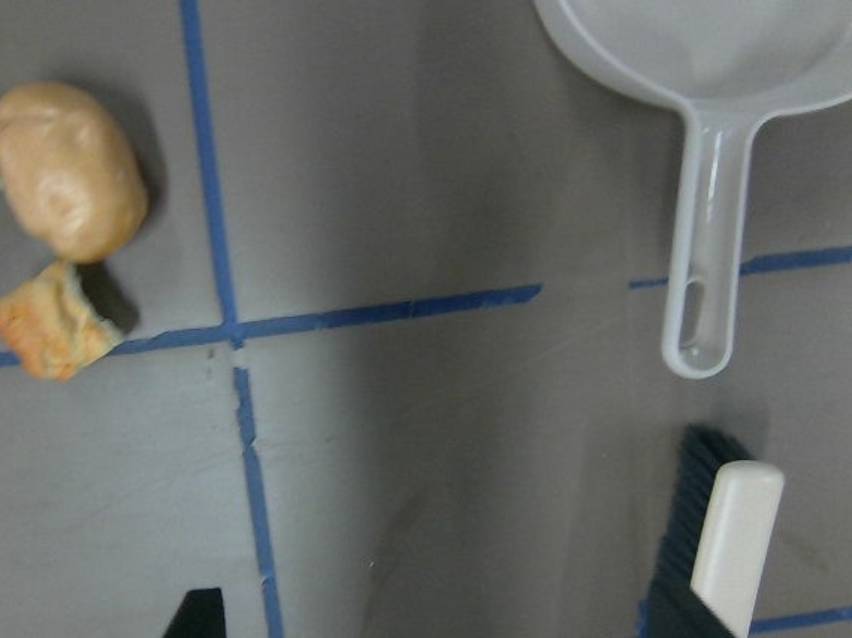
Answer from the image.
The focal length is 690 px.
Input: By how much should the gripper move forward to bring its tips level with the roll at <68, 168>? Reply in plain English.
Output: Measured along the approach axis, the fingertips are short of the roll at <68, 168> by 19.6 cm.
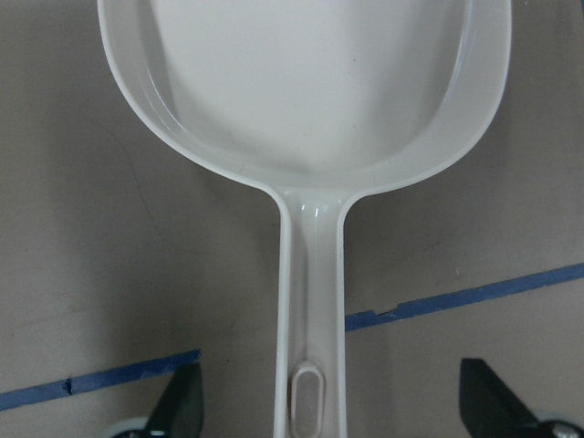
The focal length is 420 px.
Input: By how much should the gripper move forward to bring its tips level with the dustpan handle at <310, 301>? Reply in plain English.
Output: Measured along the approach axis, the fingertips are short of the dustpan handle at <310, 301> by 3.8 cm.
